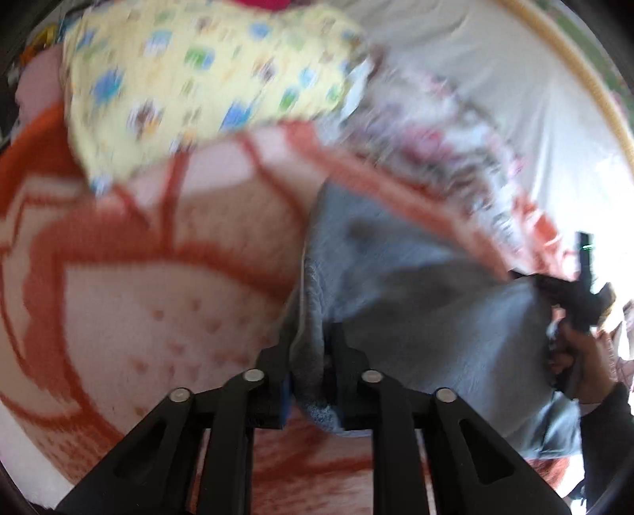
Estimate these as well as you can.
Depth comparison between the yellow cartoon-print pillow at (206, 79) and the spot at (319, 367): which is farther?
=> the yellow cartoon-print pillow at (206, 79)
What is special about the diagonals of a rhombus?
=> They bisect each other at right angles.
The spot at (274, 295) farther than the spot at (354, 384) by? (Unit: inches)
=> 3.8 inches
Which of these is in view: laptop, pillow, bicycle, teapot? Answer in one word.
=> Pillow
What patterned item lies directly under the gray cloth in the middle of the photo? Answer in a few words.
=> An orange and pale pink blanket
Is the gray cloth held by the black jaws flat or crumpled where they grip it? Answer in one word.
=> Crumpled
